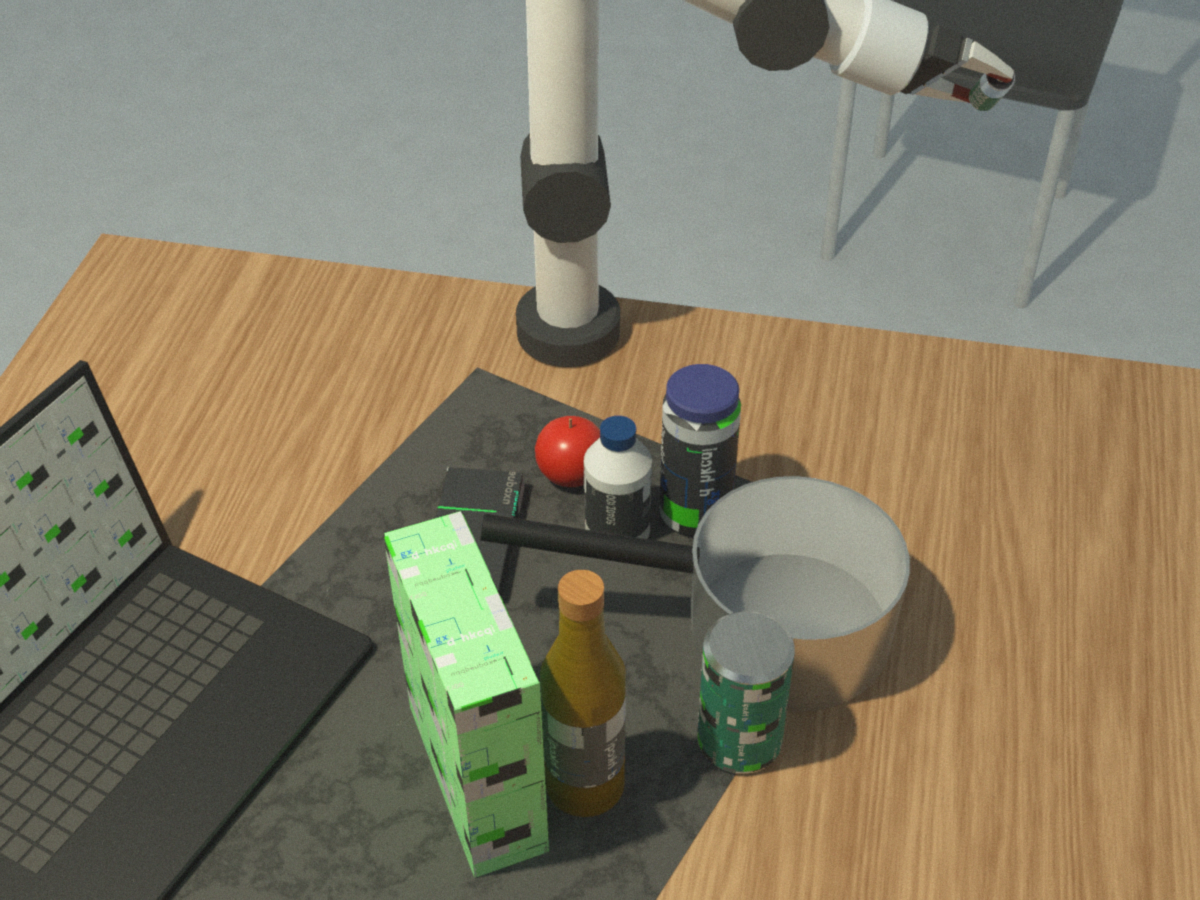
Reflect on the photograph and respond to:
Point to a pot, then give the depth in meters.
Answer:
[774, 570], 1.318 meters

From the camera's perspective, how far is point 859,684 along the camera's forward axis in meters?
1.22

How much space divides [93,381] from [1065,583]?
0.82m

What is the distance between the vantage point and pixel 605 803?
3.765 feet

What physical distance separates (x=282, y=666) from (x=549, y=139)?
1.661 feet

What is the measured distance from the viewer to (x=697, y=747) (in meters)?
1.20

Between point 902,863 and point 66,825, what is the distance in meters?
0.61

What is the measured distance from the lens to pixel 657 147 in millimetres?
3296

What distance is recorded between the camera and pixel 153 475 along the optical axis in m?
1.41

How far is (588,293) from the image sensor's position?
4.853ft

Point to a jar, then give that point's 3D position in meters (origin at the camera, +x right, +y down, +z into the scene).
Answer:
[698, 443], at (0.081, -0.005, 1.265)

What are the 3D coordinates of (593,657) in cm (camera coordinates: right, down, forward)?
(-0.4, 14.0, 104.0)

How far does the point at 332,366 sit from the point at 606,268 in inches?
60.56

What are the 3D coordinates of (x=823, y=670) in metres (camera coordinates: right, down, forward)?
(0.171, 0.169, 1.181)

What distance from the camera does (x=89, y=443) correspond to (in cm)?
122.7

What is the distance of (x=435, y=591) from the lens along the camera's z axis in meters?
1.04

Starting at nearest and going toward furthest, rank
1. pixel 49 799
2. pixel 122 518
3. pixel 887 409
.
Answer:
1. pixel 49 799
2. pixel 122 518
3. pixel 887 409

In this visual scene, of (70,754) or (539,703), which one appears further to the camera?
(70,754)

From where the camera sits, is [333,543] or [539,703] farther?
[333,543]
